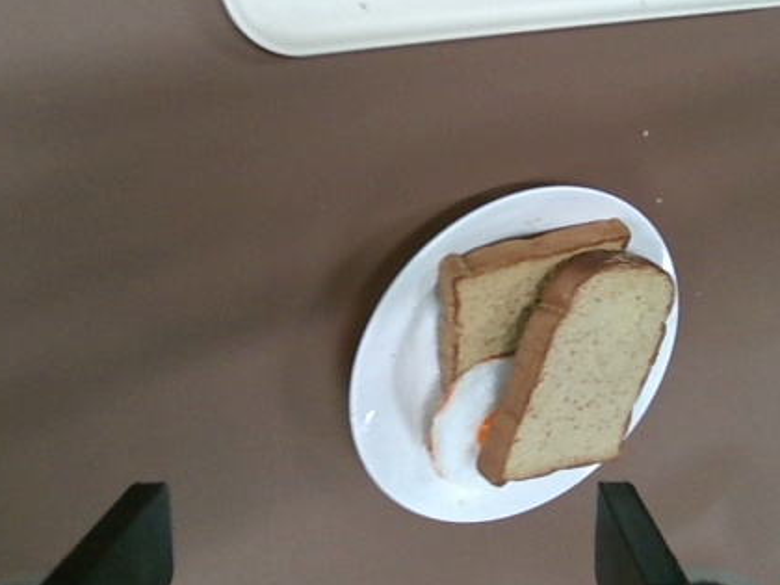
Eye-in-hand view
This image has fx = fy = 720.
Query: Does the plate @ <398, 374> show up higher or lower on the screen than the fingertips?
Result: Higher
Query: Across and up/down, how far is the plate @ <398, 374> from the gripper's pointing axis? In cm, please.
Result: Left 0.9 cm, down 4.3 cm
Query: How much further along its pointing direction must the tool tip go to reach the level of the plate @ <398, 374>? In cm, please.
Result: 24.2 cm
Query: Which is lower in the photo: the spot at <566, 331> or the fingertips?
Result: The fingertips
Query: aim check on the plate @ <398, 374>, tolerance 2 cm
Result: Nope
